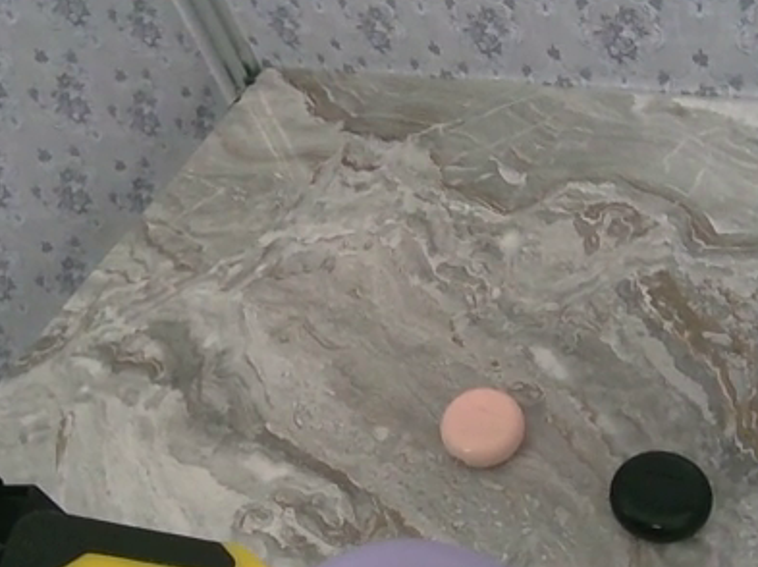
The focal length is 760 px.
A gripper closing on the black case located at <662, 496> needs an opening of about 4.9 cm.
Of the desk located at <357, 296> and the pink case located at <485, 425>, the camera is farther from the desk.
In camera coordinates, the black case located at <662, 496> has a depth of 38.0 cm.
